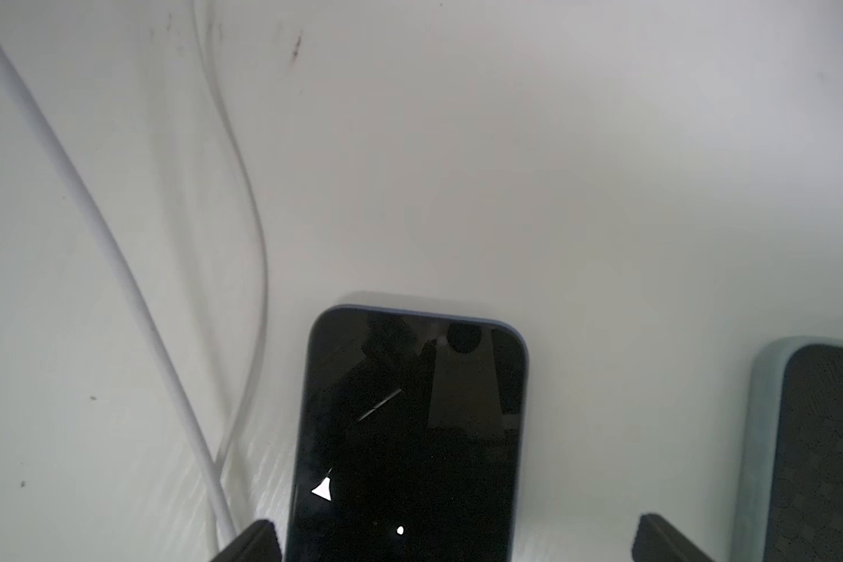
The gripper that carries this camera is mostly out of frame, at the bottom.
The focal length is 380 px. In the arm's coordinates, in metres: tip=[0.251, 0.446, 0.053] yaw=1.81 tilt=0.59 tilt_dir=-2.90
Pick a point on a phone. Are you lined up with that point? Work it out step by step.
Phone: at (414, 461)
Going straight down, the gripper lands at: (456, 502)
Offset right in the image ~ -0.014 m
Offset up in the image ~ 0.012 m
Image right, in the arm's axes = (cos(yaw), sin(yaw)) = (cos(1.81), sin(1.81)) = (-0.237, 0.972)
Image up, in the arm's axes = (-sin(yaw), cos(yaw)) = (-0.972, -0.237)
Move = offset right * image right + offset up * image up = -0.014 * (-0.237, 0.972) + 0.012 * (-0.972, -0.237) = (-0.008, -0.016) m
Goal = tip + move = (0.251, 0.446) + (-0.008, -0.016) = (0.243, 0.430) m
Distance to move = sqrt((-0.008)**2 + (-0.016)**2) = 0.018 m
Lined up (within 0.02 m)? 0.018 < 0.02, so yes
